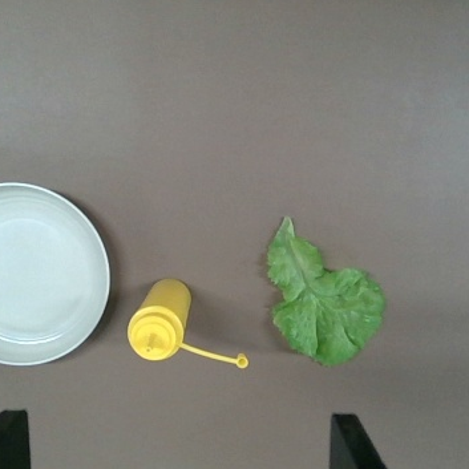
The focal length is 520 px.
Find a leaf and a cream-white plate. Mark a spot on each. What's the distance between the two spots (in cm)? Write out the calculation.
Leaf: pixel (328, 315), depth ≈ 55.9 cm
Cream-white plate: pixel (16, 270), depth ≈ 56.7 cm
Offset across the image ≈ 34.6 cm
Depth offset = 56.7 − 55.9 = 0.8 cm
Total distance = √(offset across the image² + depth offset²) = √(34.6² + 0.8²) = 34.6 cm
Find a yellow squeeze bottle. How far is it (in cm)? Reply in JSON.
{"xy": [157, 323], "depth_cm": 42.5}
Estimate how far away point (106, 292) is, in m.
0.553
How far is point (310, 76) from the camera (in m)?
0.547
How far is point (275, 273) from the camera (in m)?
0.559
